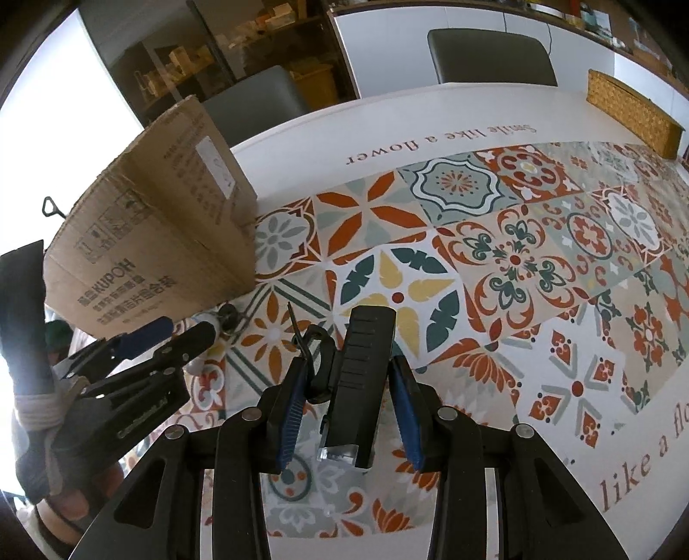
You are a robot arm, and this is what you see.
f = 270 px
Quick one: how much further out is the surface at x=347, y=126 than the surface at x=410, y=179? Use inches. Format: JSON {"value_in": 4.4}
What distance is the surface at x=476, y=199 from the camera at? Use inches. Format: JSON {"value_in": 7.9}
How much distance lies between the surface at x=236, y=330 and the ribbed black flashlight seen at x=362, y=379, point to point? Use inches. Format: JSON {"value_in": 5.3}
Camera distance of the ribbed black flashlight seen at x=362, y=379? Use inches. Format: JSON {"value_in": 4.0}
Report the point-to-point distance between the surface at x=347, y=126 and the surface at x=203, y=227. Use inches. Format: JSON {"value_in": 12.0}
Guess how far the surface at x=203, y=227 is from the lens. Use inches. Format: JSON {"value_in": 6.1}
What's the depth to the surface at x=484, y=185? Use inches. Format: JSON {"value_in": 8.2}
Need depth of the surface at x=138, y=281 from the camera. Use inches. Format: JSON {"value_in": 6.3}
